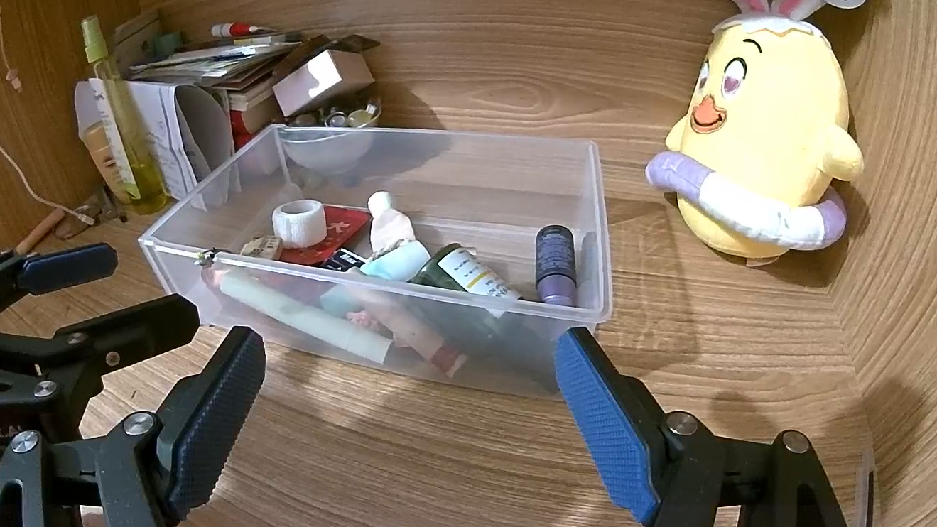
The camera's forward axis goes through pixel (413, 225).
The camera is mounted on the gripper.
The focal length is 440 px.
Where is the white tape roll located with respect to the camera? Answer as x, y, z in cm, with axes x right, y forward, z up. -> (-7.6, 30.1, 0.0)
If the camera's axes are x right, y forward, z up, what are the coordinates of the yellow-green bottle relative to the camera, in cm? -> (-28.0, 39.9, 4.6)
